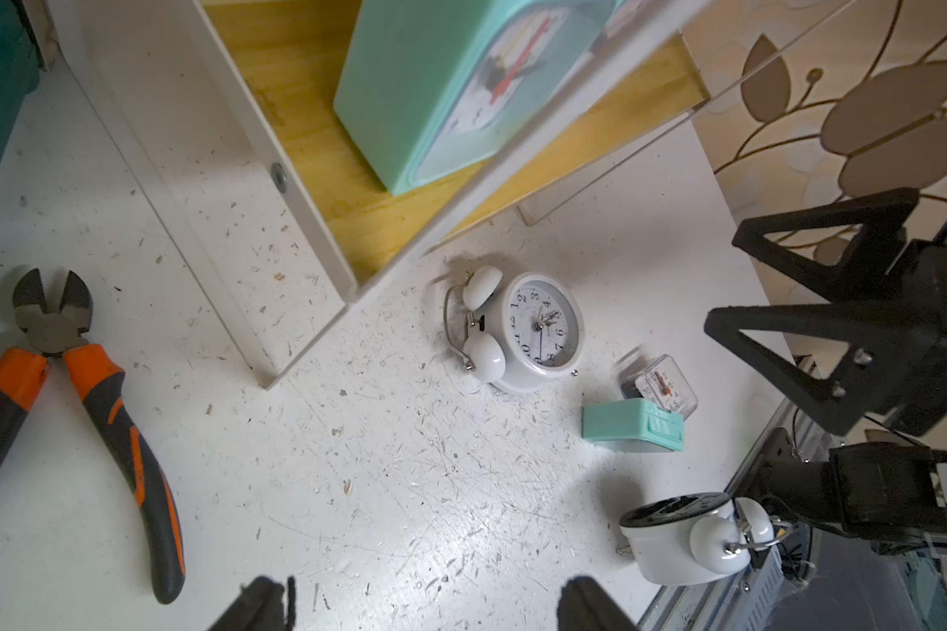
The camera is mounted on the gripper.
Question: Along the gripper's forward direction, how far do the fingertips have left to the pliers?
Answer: 9.3 cm ahead.

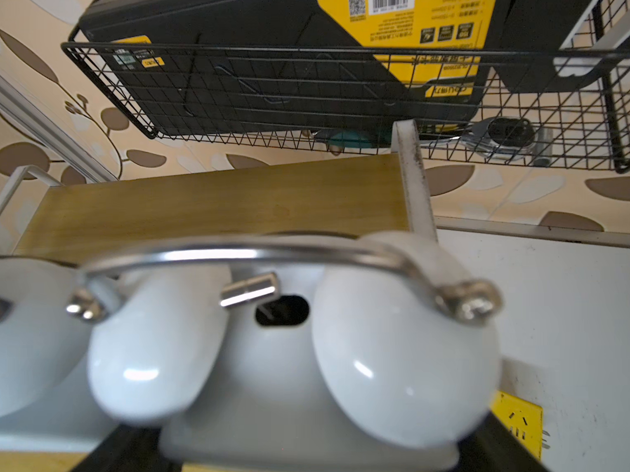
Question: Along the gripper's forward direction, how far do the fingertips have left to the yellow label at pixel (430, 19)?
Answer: 10.0 cm ahead.

